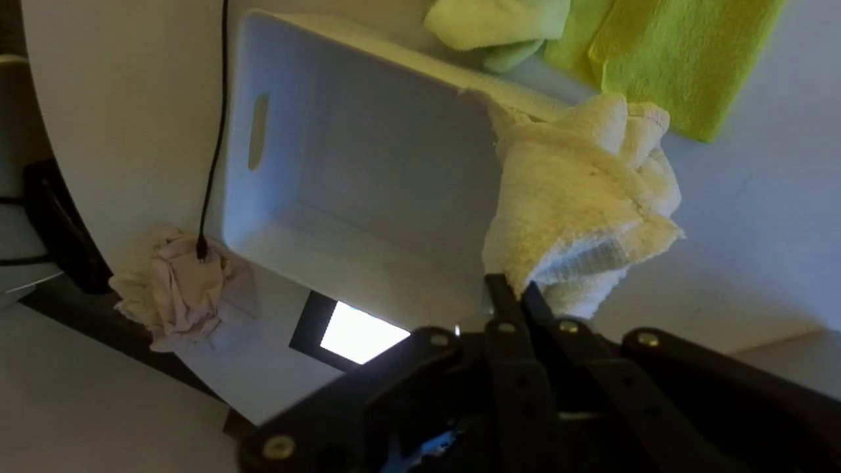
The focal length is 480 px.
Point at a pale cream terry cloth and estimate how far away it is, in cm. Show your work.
Location: (171, 294)
Edge pixels: (150, 255), (231, 339)
Size in the image = sqrt((231 - 150)**2 + (339 - 255)**2) = 117 px
Physical size ~ 20.5 cm
Distance = focal length * physical size / size in the image = 480 * 20.5 / 117 = 84.1 cm
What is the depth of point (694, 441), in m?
0.078
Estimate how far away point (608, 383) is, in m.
0.096
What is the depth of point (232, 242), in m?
0.607
